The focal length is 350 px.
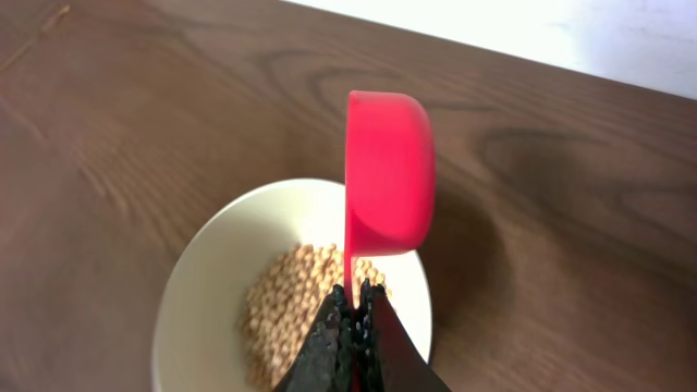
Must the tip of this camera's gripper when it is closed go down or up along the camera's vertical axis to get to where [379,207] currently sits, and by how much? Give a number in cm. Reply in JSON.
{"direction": "up", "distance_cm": 3.1}

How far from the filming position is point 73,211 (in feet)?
1.417

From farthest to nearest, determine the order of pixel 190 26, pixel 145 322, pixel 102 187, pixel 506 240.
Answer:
pixel 190 26
pixel 102 187
pixel 145 322
pixel 506 240

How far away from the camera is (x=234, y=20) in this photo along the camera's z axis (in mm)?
512

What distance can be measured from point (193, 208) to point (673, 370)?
414 millimetres

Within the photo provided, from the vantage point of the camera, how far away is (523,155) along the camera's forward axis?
0.305 metres

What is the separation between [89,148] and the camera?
1.567 ft

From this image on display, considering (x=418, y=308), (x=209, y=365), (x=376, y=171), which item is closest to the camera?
(x=376, y=171)

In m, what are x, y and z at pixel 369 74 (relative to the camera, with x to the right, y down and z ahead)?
(0.027, -0.133, 0.393)

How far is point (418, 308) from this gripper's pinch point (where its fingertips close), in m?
0.099

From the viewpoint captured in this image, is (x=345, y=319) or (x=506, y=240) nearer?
(x=345, y=319)

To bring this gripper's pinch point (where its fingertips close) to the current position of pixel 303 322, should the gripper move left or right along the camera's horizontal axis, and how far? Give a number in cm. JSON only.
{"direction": "left", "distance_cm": 2.9}

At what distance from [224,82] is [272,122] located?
111 mm

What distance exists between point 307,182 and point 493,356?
0.587ft

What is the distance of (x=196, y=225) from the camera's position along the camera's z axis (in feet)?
1.212

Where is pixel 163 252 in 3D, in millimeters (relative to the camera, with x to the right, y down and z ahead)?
(-189, 60, 367)

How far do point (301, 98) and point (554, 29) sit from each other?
25.6 centimetres

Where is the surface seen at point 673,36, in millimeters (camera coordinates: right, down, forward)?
(238, -114, 255)

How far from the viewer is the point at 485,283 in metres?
0.269

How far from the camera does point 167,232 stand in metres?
0.377

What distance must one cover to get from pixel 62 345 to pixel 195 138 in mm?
254

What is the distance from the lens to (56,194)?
455mm

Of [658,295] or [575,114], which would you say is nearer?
[658,295]

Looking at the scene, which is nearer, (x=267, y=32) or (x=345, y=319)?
(x=345, y=319)

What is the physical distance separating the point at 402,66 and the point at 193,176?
264 millimetres

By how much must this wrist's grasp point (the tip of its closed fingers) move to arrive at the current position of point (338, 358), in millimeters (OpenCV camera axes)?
(-1, -3, -27)

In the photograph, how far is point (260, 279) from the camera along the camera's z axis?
271 millimetres
